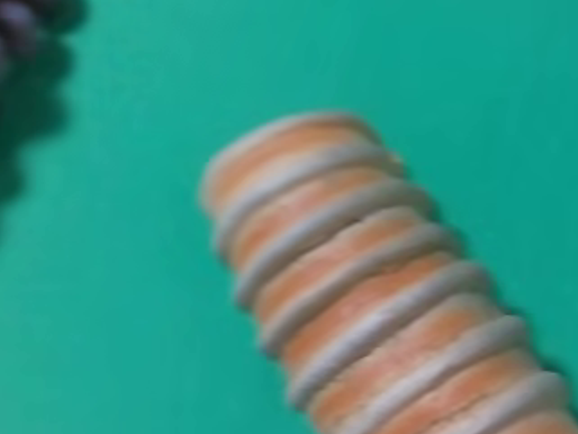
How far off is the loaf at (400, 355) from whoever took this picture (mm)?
274 millimeters.
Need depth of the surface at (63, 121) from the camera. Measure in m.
0.377 meters.
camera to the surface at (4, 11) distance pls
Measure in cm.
37.5 centimeters.
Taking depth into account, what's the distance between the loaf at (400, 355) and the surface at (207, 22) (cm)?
15.7 centimeters.
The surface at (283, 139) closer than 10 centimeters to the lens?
Nope.
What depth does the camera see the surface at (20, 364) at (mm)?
346 millimeters.
